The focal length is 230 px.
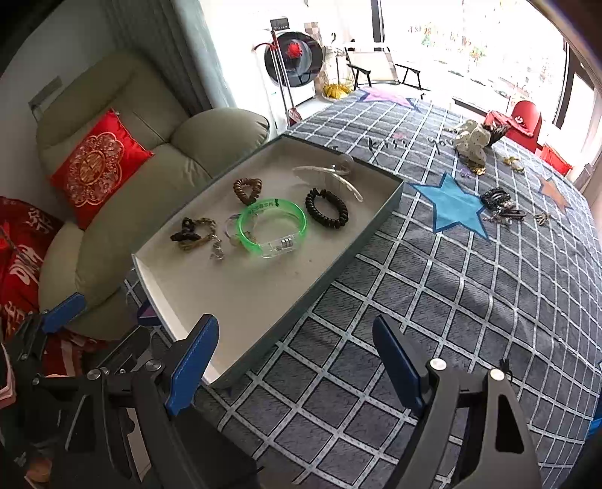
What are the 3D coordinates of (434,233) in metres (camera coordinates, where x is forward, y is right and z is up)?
(0.236, 0.165, 0.027)

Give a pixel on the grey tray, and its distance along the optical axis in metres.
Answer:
(380,211), 0.221 metres

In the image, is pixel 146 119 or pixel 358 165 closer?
pixel 358 165

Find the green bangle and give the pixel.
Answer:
[273, 226]

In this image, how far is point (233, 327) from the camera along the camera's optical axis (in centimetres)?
21.5

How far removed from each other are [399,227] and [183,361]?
252 mm

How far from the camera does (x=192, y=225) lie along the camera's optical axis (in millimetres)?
282

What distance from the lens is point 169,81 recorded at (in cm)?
72.9

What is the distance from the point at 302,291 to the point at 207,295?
0.344ft

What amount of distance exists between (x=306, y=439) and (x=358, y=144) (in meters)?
0.407

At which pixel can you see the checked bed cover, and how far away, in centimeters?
[452, 286], 19.7 centimeters

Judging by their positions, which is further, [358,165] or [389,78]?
[389,78]

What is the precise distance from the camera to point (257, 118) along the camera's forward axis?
0.585 m

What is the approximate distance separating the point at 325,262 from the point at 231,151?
1.558ft

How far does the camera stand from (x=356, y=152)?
33.6cm

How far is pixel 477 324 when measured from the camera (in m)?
0.172

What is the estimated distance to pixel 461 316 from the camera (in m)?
0.181

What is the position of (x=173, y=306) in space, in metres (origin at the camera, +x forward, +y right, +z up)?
(0.238, -0.141, -0.057)

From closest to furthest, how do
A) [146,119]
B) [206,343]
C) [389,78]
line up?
1. [206,343]
2. [146,119]
3. [389,78]

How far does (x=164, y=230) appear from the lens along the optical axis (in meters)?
0.276
